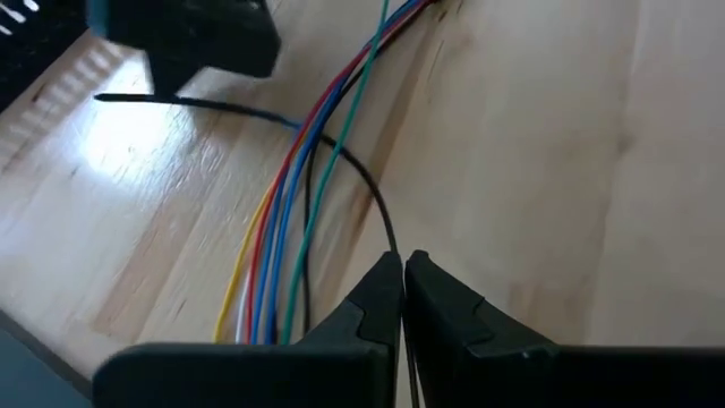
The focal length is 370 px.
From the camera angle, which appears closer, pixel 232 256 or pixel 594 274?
pixel 594 274

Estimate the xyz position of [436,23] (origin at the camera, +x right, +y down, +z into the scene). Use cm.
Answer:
(3.8, -9.9, 19.6)

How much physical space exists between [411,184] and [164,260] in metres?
0.128

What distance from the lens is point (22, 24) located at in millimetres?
269

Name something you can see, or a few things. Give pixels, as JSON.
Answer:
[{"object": "cables", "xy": [288, 206]}, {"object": "thin black zip tie", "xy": [372, 184]}]

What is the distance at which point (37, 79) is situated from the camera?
0.933 feet

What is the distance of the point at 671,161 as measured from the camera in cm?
13.7

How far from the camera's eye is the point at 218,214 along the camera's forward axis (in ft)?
0.606

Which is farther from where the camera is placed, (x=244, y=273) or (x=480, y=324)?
(x=244, y=273)

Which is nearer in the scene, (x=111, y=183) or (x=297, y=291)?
(x=297, y=291)

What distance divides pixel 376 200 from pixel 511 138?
0.064 m

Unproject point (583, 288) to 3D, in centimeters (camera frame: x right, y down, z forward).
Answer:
(7.7, 2.9, 12.8)

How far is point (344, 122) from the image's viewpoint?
185 millimetres

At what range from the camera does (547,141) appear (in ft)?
0.502

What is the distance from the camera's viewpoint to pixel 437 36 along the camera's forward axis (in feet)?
0.628

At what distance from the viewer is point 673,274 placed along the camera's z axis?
0.123 meters

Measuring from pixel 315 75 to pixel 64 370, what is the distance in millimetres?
191

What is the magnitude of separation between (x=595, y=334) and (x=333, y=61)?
0.580 feet
